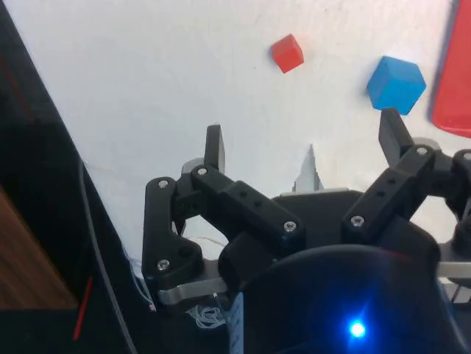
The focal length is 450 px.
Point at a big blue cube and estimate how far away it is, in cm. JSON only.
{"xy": [397, 84], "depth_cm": 55.0}
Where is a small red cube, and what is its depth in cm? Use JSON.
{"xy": [288, 53], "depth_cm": 54.9}
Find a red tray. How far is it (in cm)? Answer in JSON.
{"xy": [455, 81], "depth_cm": 60.2}
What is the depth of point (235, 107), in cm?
64.7
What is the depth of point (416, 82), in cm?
55.2
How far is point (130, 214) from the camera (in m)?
0.836
